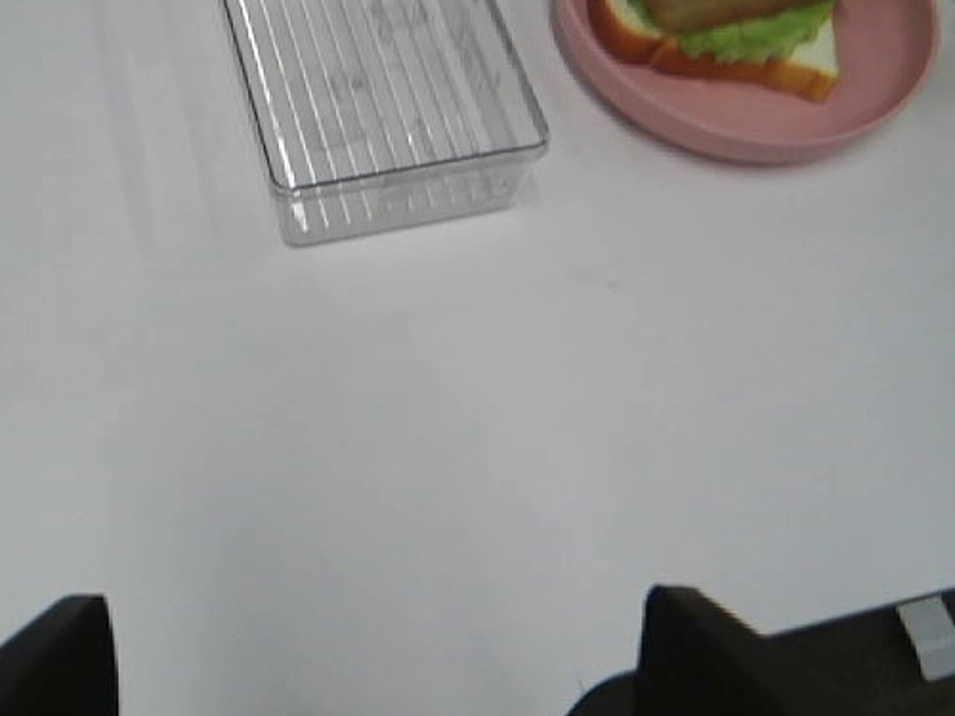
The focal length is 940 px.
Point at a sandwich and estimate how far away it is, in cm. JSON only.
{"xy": [753, 39], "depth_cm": 50.3}
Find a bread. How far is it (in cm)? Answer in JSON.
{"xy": [808, 73], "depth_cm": 50.4}
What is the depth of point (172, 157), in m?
0.478
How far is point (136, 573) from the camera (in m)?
0.386
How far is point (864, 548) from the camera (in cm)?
41.4
